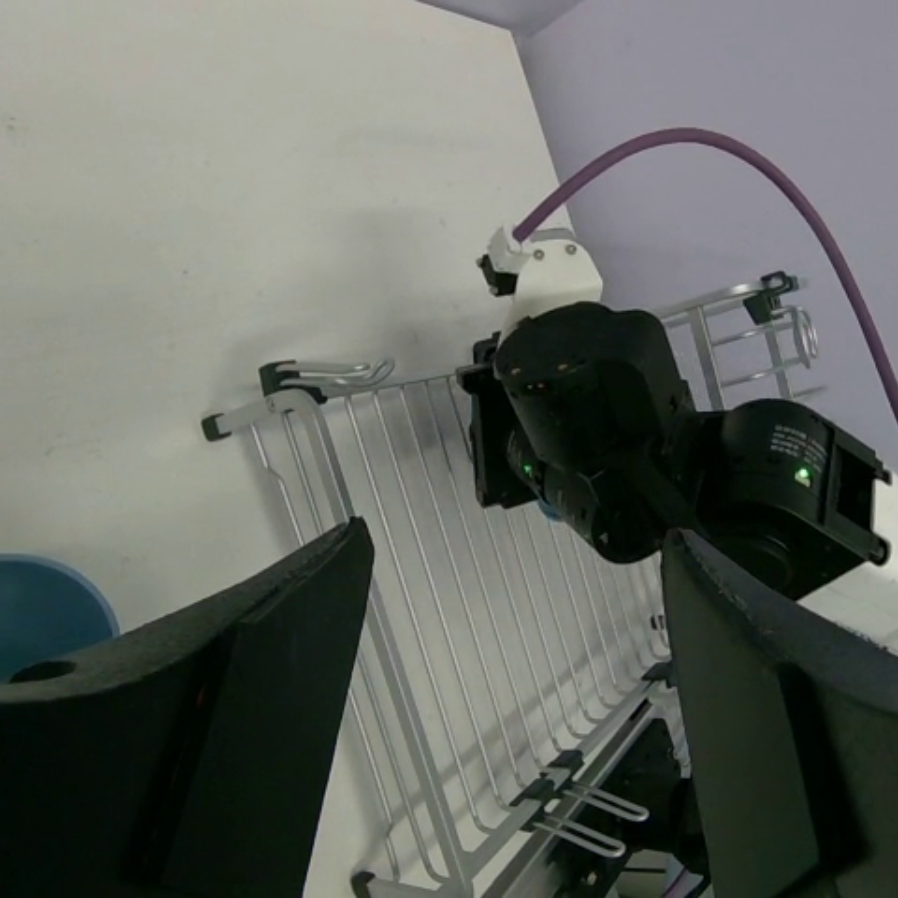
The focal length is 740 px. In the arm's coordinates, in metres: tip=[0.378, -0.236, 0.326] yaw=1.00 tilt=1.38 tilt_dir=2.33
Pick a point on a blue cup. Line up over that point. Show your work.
Blue cup: at (19, 608)
Where the gripper would land: (67, 630)
Error right in the picture ≈ -0.011 m
Error up in the picture ≈ 0.010 m
Picture right, in the arm's axes = (cos(yaw), sin(yaw)) = (cos(1.00), sin(1.00)) = (0.540, 0.841)
Picture up, in the arm's axes = (-sin(yaw), cos(yaw)) = (-0.841, 0.540)
Move = error right * picture right + error up * picture up = -0.011 * (0.540, 0.841) + 0.010 * (-0.841, 0.540) = (-0.014, -0.004) m
Target = tip + move = (0.378, -0.236) + (-0.014, -0.004) = (0.364, -0.240) m
Length of the move = sqrt((-0.014)^2 + (-0.004)^2) = 0.015 m
Lined up before moving (within 0.02 m)? 0.015 < 0.02, so yes
